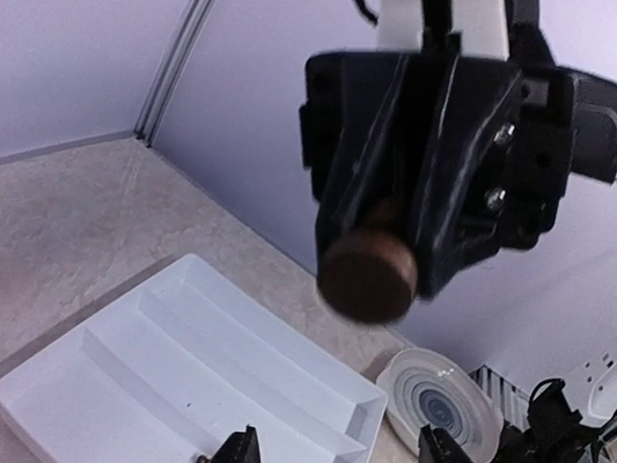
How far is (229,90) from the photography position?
2.136 ft

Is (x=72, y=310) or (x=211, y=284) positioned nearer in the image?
(x=72, y=310)

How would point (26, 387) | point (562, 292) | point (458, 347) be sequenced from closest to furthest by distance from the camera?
point (26, 387) → point (562, 292) → point (458, 347)

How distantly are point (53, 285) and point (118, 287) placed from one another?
0.229 feet

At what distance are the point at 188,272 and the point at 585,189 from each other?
54.5 cm

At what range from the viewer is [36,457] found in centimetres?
21.6

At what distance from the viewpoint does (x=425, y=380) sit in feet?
1.65

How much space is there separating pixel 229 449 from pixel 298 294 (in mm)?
463

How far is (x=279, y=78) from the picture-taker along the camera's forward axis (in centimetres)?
61.4

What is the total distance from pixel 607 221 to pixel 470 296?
249 millimetres

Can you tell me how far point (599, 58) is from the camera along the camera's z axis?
1.409ft

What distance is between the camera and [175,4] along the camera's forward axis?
0.57 meters

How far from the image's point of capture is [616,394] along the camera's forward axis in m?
0.31

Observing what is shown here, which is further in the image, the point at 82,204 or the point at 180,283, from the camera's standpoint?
the point at 82,204

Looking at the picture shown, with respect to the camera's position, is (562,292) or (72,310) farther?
(562,292)

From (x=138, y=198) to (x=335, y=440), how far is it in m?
0.39

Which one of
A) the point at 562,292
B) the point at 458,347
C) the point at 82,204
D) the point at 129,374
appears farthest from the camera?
the point at 458,347

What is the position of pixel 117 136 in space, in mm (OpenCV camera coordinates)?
(-335, -168, 653)

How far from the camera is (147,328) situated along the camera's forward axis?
36.5 cm

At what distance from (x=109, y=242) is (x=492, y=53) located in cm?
42.9

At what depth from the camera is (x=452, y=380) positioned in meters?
0.52

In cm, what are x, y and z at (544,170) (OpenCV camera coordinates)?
(8.2, -2.2, 12.5)

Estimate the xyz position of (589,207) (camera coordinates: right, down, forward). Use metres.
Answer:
(0.410, -0.039, 0.500)
